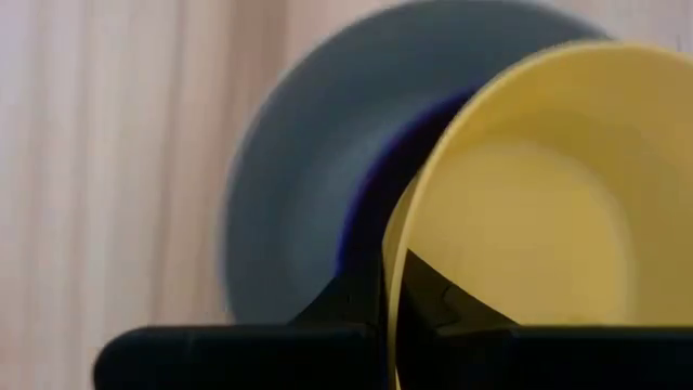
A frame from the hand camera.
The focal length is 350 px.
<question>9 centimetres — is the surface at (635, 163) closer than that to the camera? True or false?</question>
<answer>false</answer>
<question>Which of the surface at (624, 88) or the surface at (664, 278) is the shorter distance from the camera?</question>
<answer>surface at (624, 88)</answer>
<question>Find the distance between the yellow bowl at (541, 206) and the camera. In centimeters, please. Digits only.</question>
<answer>12.8</answer>
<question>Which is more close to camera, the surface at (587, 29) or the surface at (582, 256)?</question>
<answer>surface at (582, 256)</answer>
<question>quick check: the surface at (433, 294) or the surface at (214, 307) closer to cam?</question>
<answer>surface at (433, 294)</answer>
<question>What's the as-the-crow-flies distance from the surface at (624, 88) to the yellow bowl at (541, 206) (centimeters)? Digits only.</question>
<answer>4.5</answer>
